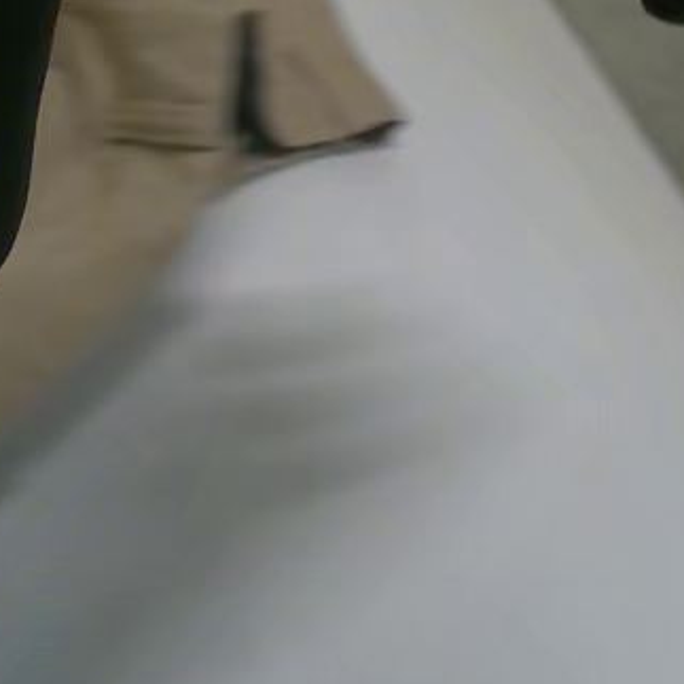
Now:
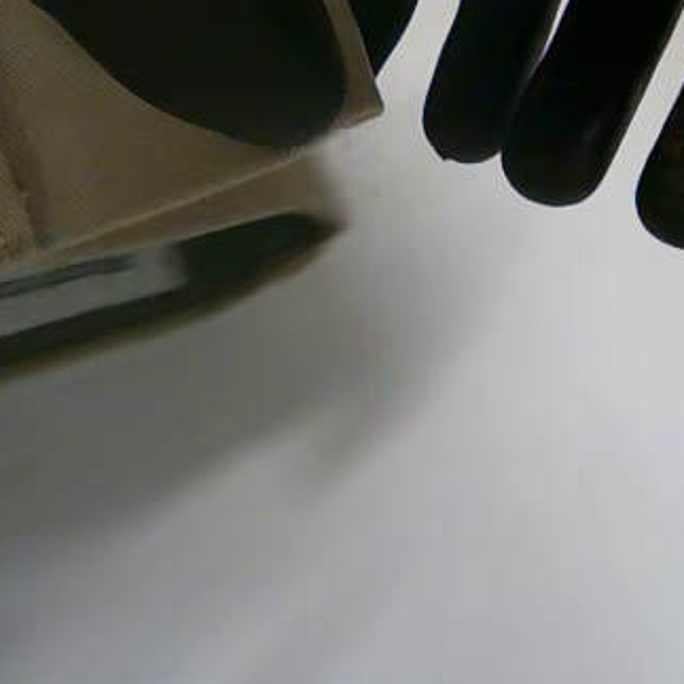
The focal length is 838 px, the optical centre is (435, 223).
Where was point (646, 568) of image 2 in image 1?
out of view
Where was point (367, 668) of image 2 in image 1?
out of view
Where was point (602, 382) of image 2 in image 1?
out of view
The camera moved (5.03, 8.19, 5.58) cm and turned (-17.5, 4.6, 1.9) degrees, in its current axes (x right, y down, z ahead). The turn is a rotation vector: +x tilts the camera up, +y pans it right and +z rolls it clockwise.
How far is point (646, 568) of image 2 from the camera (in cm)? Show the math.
Same point in image 1: out of view, so can't triangulate
Depth ≈ 30.0 cm
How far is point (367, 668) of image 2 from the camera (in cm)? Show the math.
Same point in image 1: out of view, so can't triangulate
Depth ≈ 22.0 cm
